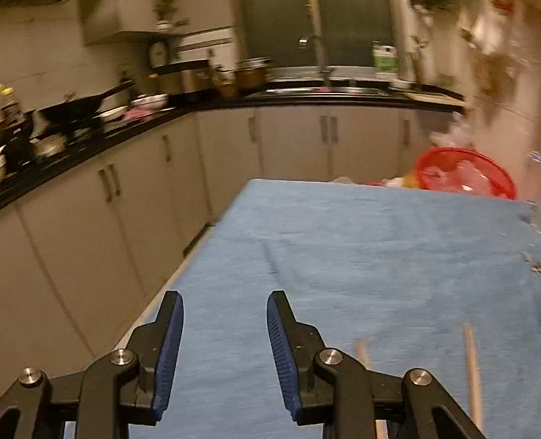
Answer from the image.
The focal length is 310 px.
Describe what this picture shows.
Two black gripper fingers reach over a table with a blue covering and two thin light-coloured sticks on it, in a kitchen with pale cabinets and a dark countertop.

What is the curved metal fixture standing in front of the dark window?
It is a kitchen faucet.

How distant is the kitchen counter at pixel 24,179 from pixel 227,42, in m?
1.680

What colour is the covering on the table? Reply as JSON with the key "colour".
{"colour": "blue"}

